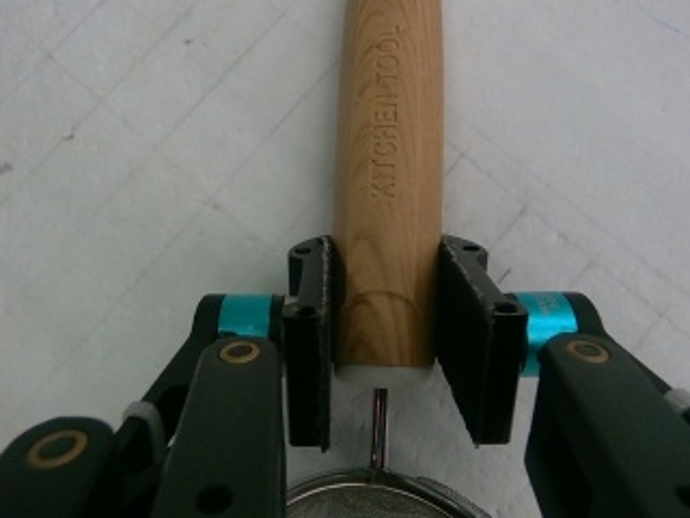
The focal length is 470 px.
> For my depth test, please say which of the point at <164, 150> and the handle seen at <389, 162> is the farther object.
point at <164, 150>
> Is the point at <76, 452> less than 3 centimetres away from where the picture was taken? (yes/no)
No
> How much distance separates the camera from the point at <548, 141> (cm)? Roughly is fine. Just the number.
11
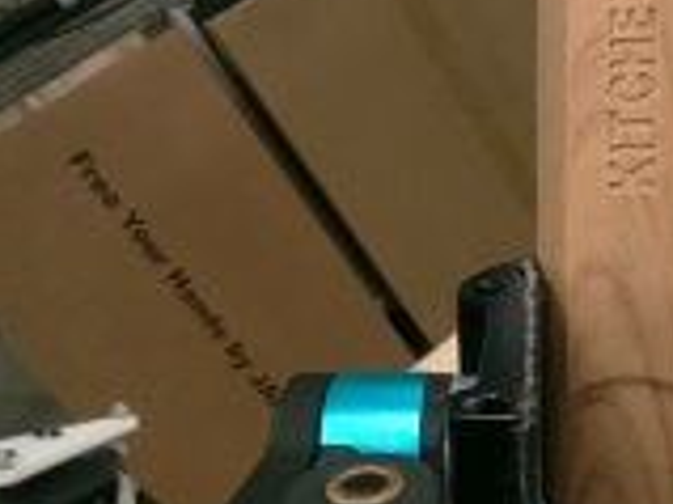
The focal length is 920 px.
> For my depth test, please say which of the point at <162, 349> and the point at <594, 27> is the farther object.
point at <162, 349>
> Is the wooden handle seen at <645, 116> less than 17 centimetres away from where the picture was taken? (yes/no)
Yes
> How much distance separates the camera from the point at <256, 417> (cm)? Roughly is fine. Just the number.
213
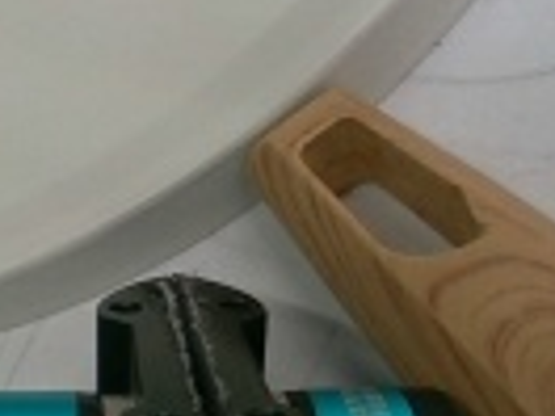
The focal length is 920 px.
> For my depth test, please say which of the point at <414, 275> and the point at <266, 69> is the farther object.
point at <266, 69>
> Is the light wooden handle seen at <540, 350> less than 6.1 centimetres away from where the picture was taken? (yes/no)
No
> How much distance separates the camera from the point at <418, 10> (cm)? Roughly is fine. Just the number.
12
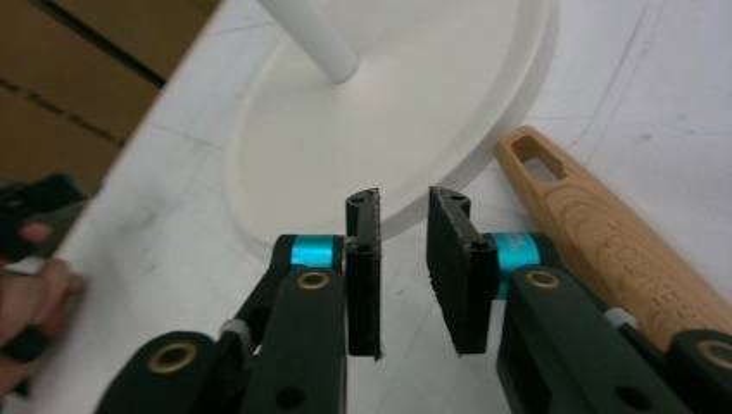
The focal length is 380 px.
> For my depth test, please say which of the wooden handle seen at <605, 247> and the point at <560, 131> is the farther object.
point at <560, 131>
> Is the point at <456, 280> less than 4 centimetres away from where the picture was taken? (yes/no)
No
> How much distance separates the camera from the point at <78, 100> (cm)? Roughly is fine. Just the number.
157
